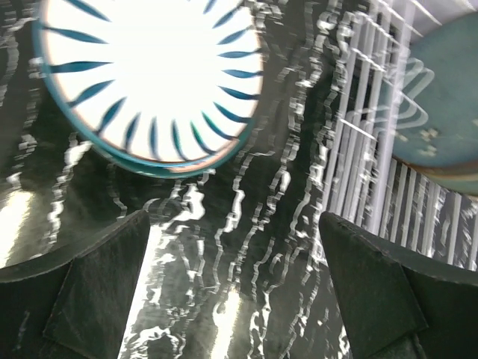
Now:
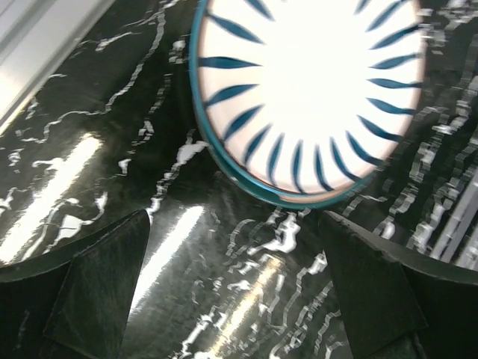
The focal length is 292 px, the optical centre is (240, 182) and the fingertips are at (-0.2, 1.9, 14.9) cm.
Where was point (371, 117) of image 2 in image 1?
[231, 85]
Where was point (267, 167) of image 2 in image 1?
[149, 147]
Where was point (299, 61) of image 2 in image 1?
[148, 52]
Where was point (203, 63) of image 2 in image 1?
[56, 70]
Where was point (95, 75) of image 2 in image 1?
out of view
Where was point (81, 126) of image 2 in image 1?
out of view
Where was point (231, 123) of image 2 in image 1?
[102, 118]
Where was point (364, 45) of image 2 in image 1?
[206, 25]
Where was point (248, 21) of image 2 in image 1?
[85, 26]
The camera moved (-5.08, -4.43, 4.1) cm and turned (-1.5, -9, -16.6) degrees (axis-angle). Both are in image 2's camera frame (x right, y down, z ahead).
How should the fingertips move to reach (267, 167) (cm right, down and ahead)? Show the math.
In image 1: (149, 147)
Lens distortion: small
Without the rotation = (149, 147) rotated by (1.5, 9, 16.6) degrees = (211, 123)
Parallax in x = 211 − 267 = -56 px
Pixels from centre = 211 − 240 = -29 px
Depth = (focal length × move right − pixels from centre × move ahead) / parallax = (292 × (-5.08) − (-29) × 4.1) / (-56) = (-1483.36 − (-118.9)) / (-56) = -1364.46 / (-56) = 24.4 cm
Right of the camera = (x − centre x) × depth / focal length = (267 − 240) × 24.4 / 292 = 2.3 cm
Down from the camera = (y − centre y) × depth / focal length = (167 − 182) × 24.4 / 292 = -1.3 cm
From the fingertips = (right, down, depth) − fingertips = (2.3, -1.3, 24.4) − (-0.2, 1.9, 14.9) = (2.5, -3.2, 9.5) cm
Between the fingers? no
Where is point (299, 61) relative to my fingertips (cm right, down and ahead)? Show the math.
In image 1: (148, 52)
Lens distortion: small
Without the rotation = (148, 52) rotated by (1.5, 9, 16.6) degrees = (236, 32)
Parallax in x = 236 − 299 = -63 px
Pixels from centre = 236 − 240 = -4 px
Depth = (focal length × move right − pixels from centre × move ahead) / parallax = (292 × (-5.08) − (-4) × 4.1) / (-63) = (-1483.36 − (-16.4)) / (-63) = -1466.96 / (-63) = 23.3 cm
Right of the camera = (x − centre x) × depth / focal length = (299 − 240) × 23.3 / 292 = 4.7 cm
Down from the camera = (y − centre y) × depth / focal length = (61 − 182) × 23.3 / 292 = -9.7 cm
From the fingertips = (right, down, depth) − fingertips = (4.7, -9.7, 23.3) − (-0.2, 1.9, 14.9) = (4.9, -11.6, 8.4) cm
Between the fingers? no
